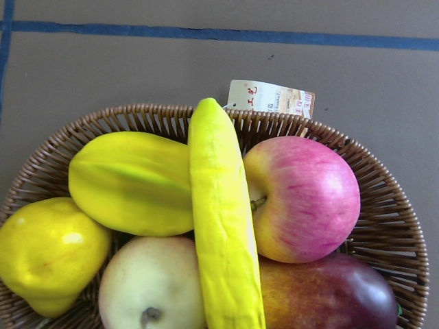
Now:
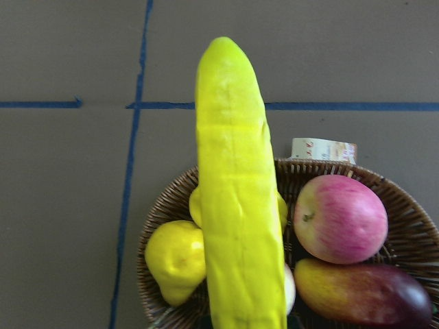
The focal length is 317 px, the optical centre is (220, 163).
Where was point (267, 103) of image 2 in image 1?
[197, 30]
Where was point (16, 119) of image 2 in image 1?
out of view
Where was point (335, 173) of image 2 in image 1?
[282, 130]
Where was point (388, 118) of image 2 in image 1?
[357, 57]
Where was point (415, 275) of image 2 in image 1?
[376, 265]
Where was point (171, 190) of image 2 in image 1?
[45, 154]
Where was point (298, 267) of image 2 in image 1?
hidden
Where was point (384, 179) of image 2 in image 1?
[349, 140]
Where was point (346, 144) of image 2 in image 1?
[302, 93]
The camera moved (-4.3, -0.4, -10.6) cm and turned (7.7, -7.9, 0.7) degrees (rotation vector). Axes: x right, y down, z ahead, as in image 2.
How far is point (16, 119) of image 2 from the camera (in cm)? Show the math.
Same point in image 1: out of view, so can't triangulate
Estimated depth ≈ 47.5 cm
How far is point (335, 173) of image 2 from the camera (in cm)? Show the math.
Same point in image 1: (282, 130)
Lens distortion: small
Corrected for the turn = (282, 130) rotated by (-7.7, 7.9, -0.7) degrees = (328, 171)
Parallax in x = 328 − 335 = -7 px, too small to triangulate
Estimated depth ≈ 33.0 cm
